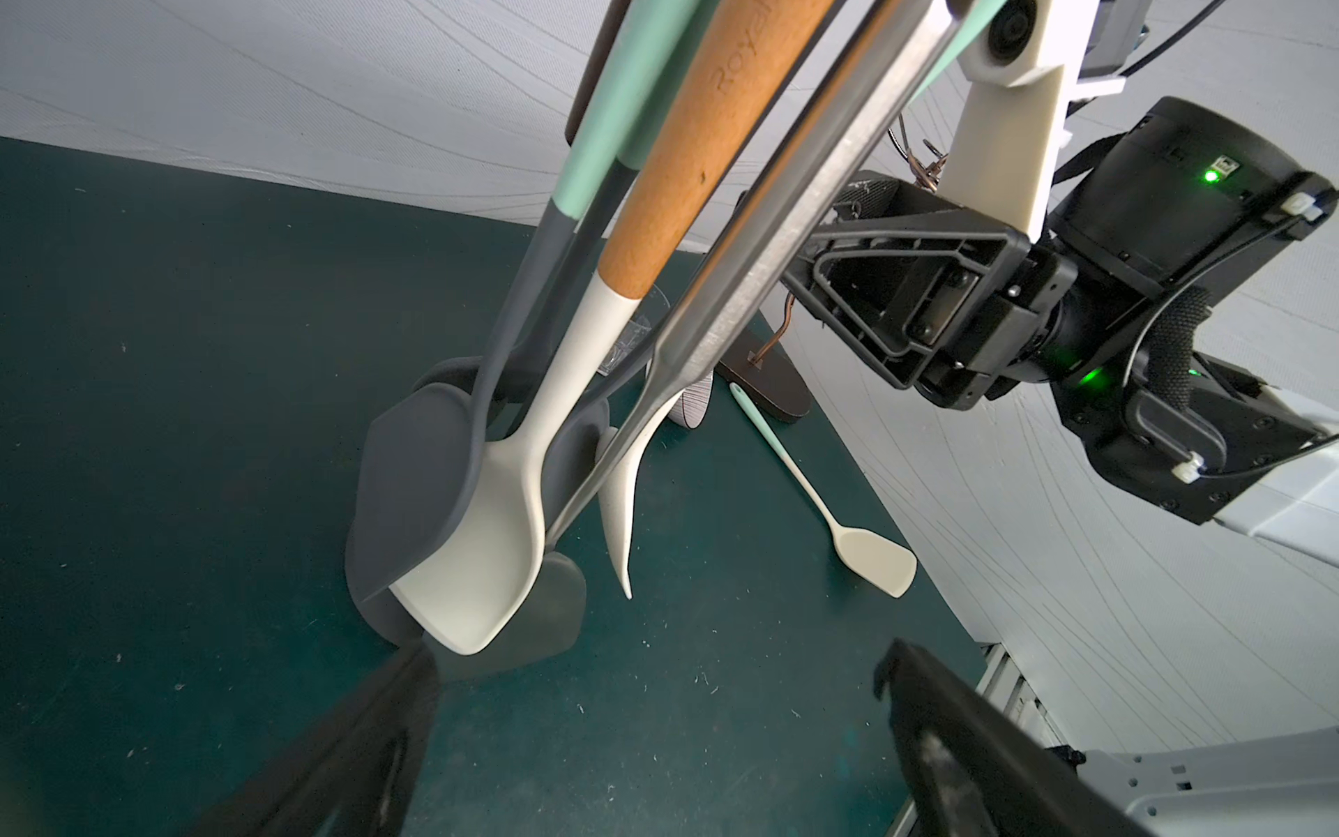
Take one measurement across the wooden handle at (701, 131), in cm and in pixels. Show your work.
Physical span ≈ 1.8 cm
Opposite edges: (669, 112), (736, 153)
Span in pixels = √((736 - 669)² + (153 - 112)²) = 79 px
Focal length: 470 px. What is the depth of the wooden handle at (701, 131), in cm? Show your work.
Distance from the camera = focal length × physical span / span in pixels = 470 × 1.8 / 79 = 10.7 cm
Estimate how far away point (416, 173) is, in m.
0.504
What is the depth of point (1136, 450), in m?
0.214
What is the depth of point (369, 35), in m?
0.392
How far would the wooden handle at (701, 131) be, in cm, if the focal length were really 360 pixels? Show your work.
Distance from the camera = focal length × physical span / span in pixels = 360 × 1.8 / 79 = 8.2 cm
